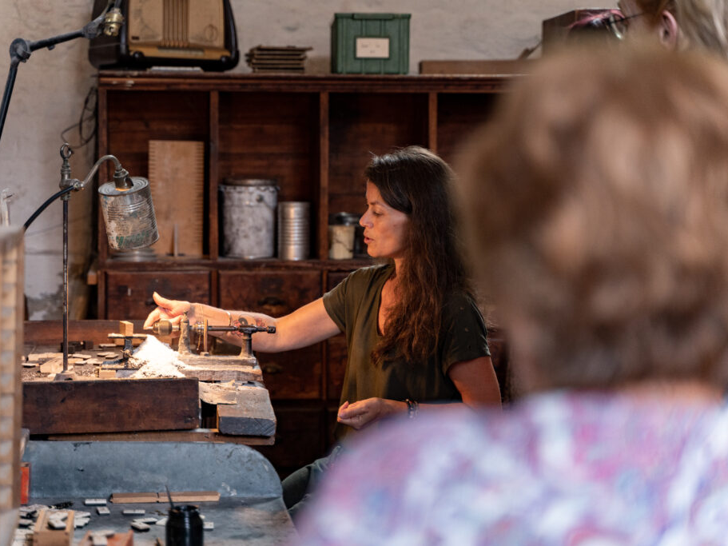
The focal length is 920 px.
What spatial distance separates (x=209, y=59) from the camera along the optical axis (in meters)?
4.11

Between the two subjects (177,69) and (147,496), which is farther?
(177,69)

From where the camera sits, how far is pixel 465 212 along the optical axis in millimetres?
834

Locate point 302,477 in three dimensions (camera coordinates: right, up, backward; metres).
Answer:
(-0.18, -0.60, -2.69)

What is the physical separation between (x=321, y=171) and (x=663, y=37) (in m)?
2.72

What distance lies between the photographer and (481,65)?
454 cm

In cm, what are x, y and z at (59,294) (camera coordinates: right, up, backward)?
(-152, -11, -455)

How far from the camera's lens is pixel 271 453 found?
4279mm

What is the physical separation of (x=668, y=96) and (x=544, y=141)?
0.10 meters

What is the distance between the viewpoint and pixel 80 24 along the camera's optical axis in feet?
14.7

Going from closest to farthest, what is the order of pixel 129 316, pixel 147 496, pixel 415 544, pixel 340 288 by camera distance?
1. pixel 415 544
2. pixel 147 496
3. pixel 340 288
4. pixel 129 316

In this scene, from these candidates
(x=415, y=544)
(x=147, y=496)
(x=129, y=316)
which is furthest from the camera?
(x=129, y=316)

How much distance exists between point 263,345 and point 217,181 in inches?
55.4

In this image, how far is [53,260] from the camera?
4.54m

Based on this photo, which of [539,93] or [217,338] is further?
[217,338]

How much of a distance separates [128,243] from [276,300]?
1550mm

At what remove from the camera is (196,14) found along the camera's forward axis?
4.04 metres

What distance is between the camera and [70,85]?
454cm

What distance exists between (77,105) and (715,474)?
426 cm

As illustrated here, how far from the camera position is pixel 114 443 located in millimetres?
1898

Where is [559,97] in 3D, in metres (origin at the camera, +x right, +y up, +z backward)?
(0.16, 0.14, -0.75)

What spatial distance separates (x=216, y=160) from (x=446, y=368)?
6.55 feet
